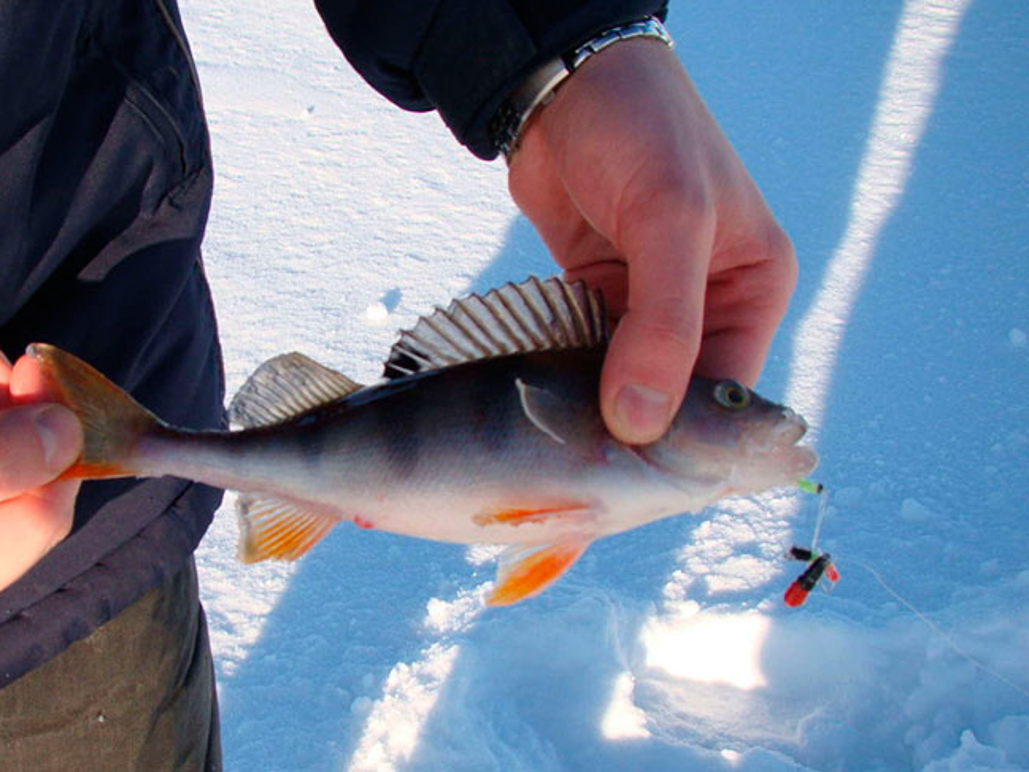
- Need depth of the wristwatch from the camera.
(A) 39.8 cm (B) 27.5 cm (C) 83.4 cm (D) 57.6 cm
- A
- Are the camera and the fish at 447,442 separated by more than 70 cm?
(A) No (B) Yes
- A
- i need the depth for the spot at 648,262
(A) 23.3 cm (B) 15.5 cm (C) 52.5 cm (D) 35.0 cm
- D
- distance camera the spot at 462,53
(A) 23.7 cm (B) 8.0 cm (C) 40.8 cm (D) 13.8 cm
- C
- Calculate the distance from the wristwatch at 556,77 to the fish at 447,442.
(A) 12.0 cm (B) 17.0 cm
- A
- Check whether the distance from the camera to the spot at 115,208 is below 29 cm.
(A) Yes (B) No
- B
